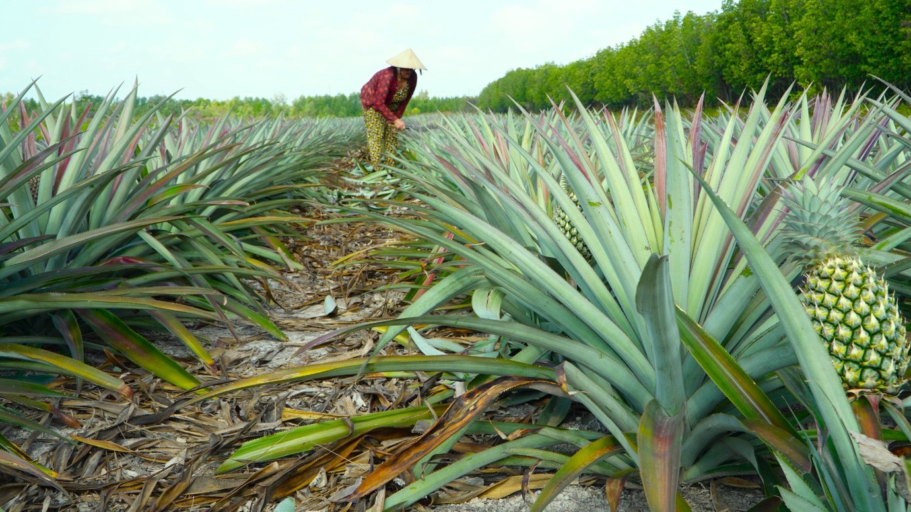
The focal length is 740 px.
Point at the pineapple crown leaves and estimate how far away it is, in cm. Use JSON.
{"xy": [819, 222], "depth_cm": 91.3}
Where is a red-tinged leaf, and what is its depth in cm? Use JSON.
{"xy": [448, 427], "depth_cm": 104.2}
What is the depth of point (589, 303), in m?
1.089
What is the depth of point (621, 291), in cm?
111.0
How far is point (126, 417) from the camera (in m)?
1.356
